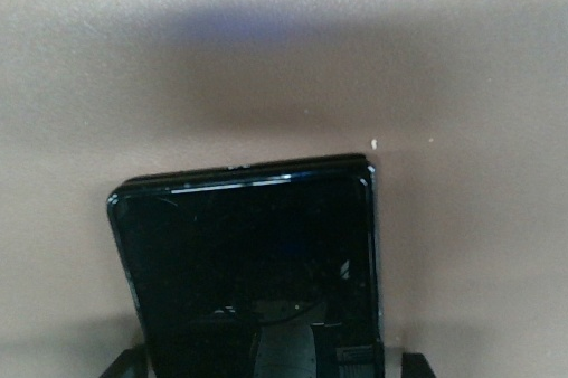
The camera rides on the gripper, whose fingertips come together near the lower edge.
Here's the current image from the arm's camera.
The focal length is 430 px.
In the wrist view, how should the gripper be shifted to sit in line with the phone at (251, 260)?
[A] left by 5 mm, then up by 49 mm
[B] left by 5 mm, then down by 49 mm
[A] left by 5 mm, then up by 49 mm

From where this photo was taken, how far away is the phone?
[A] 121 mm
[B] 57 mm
[A] 121 mm

